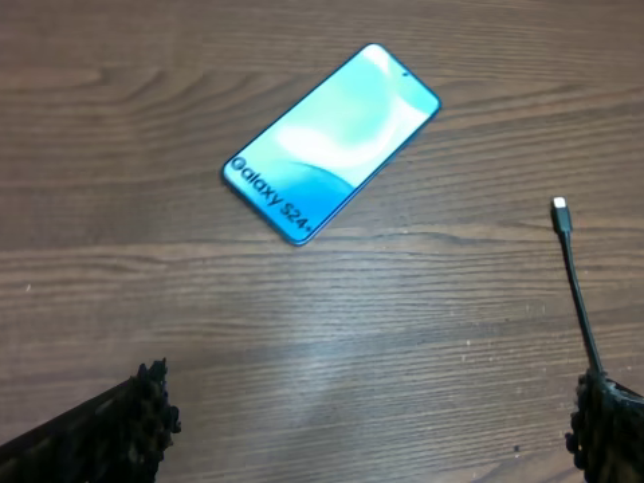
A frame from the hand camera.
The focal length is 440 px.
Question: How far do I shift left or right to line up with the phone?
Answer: 3.9 centimetres left

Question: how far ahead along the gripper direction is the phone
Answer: 22.4 centimetres

